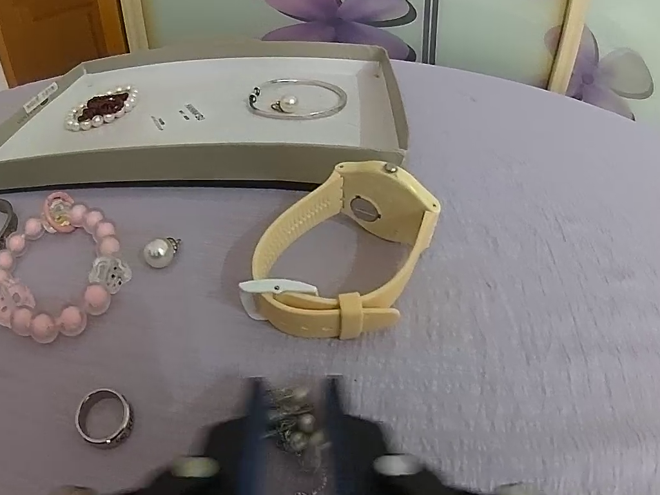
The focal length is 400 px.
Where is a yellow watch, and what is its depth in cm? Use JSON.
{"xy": [377, 194], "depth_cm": 15.7}
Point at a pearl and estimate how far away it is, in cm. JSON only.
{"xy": [158, 252], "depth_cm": 16.3}
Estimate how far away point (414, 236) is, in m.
0.160
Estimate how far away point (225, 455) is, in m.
0.086
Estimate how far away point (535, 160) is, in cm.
22.9
